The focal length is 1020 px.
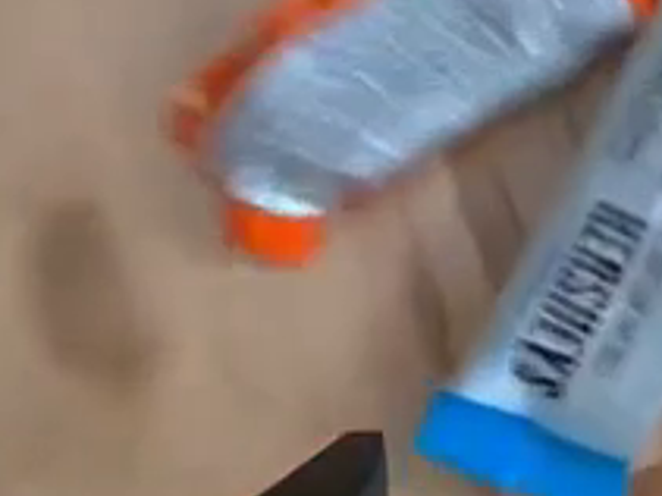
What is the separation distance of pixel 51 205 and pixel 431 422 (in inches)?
2.93

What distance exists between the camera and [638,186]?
14.5 cm

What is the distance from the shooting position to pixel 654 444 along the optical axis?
0.516 feet

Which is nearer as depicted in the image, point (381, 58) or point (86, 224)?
point (381, 58)

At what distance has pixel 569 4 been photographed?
15.0 centimetres

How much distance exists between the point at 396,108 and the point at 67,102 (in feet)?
0.197

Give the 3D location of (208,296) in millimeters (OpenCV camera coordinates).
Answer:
(-19, 8, 174)

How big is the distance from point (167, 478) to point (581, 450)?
0.069 meters

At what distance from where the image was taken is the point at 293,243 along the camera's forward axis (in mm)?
165

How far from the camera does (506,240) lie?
0.539ft

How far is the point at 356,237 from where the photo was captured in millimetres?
169

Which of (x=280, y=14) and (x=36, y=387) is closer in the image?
(x=280, y=14)

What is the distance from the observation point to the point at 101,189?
17.8 cm

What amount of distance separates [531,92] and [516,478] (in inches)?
2.32

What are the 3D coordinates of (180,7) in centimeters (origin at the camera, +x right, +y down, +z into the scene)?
(-2.4, -4.0, 17.7)

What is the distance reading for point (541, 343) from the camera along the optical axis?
0.484ft

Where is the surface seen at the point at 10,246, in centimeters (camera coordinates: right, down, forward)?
(-5.2, 0.0, 18.1)

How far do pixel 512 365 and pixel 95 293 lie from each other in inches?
2.83

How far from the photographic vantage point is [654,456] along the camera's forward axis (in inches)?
6.19

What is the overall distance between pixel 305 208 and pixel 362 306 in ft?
0.065
